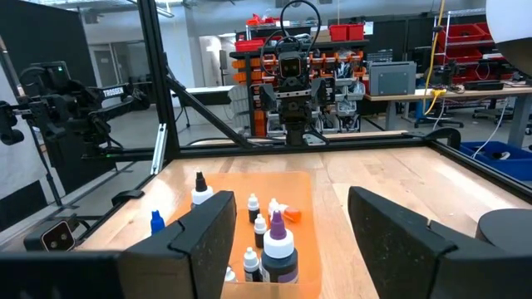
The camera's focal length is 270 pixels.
### State the up/down offset of the bottle at (x=279, y=252) from the gripper's pointing line in the gripper's own frame.
(1) up 111 millimeters (2) down 111 millimeters
(2) down 111 millimeters

### how should u move the fingers to reach the white cap at (x=252, y=200) (side, height, depth)
(1) right 35 millimeters / down 168 millimeters / forward 276 millimeters (2) right 35 millimeters / up 168 millimeters / forward 276 millimeters (3) left 35 millimeters / up 168 millimeters / forward 276 millimeters (4) left 35 millimeters / down 168 millimeters / forward 276 millimeters
(4) left 35 millimeters / down 168 millimeters / forward 276 millimeters

### How far forward along the tool axis does the bottle at (x=279, y=252) sit relative to the gripper's fingertips?
(1) 45 millimeters (2) 94 millimeters
(2) 94 millimeters

